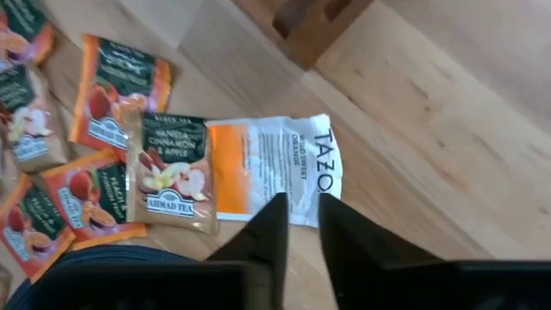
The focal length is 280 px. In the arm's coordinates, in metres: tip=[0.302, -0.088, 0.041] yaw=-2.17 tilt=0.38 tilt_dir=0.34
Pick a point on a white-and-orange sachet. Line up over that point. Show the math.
White-and-orange sachet: at (273, 170)
Going straight down, the gripper lands at: (323, 180)
Gap right in the picture ≈ -0.028 m
Gap up in the picture ≈ 0.004 m
Picture right, in the arm's axes = (cos(yaw), sin(yaw)) = (cos(-2.17), sin(-2.17)) = (-0.564, -0.826)
Picture up, in the arm's axes = (-sin(yaw), cos(yaw)) = (0.826, -0.564)
Move = gap right * picture right + gap up * picture up = -0.028 * (-0.564, -0.826) + 0.004 * (0.826, -0.564) = (0.019, 0.021) m
Target = tip + move = (0.302, -0.088) + (0.019, 0.021) = (0.321, -0.067) m
Length of the move = sqrt(0.019^2 + 0.021^2) = 0.028 m
Lined up to begin with (within 0.02 m)? 0.028 >= 0.02, so no
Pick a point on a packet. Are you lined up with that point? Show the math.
Packet: at (170, 172)
Going straight down, the gripper lands at: (323, 180)
Gap right in the picture ≈ -0.095 m
Gap up in the picture ≈ -0.001 m
Picture right, in the arm's axes = (cos(yaw), sin(yaw)) = (cos(-2.17), sin(-2.17)) = (-0.564, -0.826)
Picture up, in the arm's axes = (-sin(yaw), cos(yaw)) = (0.826, -0.564)
Move = gap right * picture right + gap up * picture up = -0.095 * (-0.564, -0.826) + (-0.001) * (0.826, -0.564) = (0.053, 0.079) m
Target = tip + move = (0.302, -0.088) + (0.053, 0.079) = (0.355, -0.009) m
Length of the move = sqrt(0.053^2 + 0.079^2) = 0.095 m
Lined up (within 0.02 m)? 0.095 >= 0.02, so no
